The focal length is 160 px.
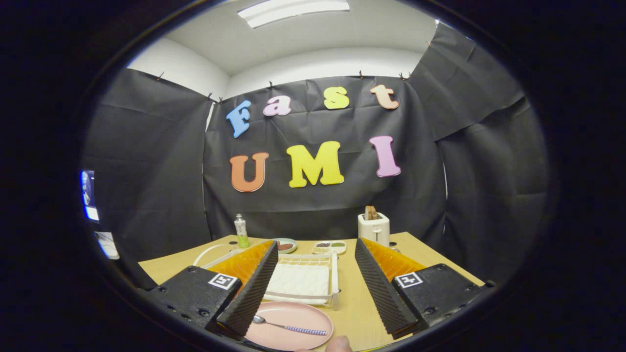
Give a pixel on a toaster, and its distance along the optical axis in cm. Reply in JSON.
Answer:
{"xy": [373, 226], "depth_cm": 57.1}

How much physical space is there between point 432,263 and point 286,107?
133.7 cm

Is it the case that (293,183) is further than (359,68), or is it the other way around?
(359,68)

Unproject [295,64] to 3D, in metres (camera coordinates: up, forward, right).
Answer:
(1.452, 1.244, -0.240)

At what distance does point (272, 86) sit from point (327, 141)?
2.660 ft

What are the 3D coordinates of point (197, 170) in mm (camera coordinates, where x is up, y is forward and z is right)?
(85, 960, -930)

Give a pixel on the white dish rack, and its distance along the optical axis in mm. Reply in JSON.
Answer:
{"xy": [305, 278], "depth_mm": 385}

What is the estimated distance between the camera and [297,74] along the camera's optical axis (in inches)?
47.02

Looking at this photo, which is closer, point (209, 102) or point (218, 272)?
point (218, 272)

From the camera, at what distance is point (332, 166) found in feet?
3.22

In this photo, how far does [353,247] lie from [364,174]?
0.51 m

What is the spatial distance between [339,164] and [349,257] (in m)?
0.64

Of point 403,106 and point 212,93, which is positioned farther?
point 212,93

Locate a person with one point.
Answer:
(339, 343)

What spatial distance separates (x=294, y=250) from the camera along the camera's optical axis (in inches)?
26.26

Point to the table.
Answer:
[357, 302]

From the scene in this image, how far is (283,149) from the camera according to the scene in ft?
3.36

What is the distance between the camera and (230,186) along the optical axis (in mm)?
1023

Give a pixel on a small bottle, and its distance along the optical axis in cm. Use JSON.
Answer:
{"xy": [240, 231], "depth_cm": 69.6}

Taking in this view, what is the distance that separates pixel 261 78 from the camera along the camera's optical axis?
1.27m

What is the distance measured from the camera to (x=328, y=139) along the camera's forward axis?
1.01 meters

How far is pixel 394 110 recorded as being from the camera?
0.97m

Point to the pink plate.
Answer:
[303, 313]
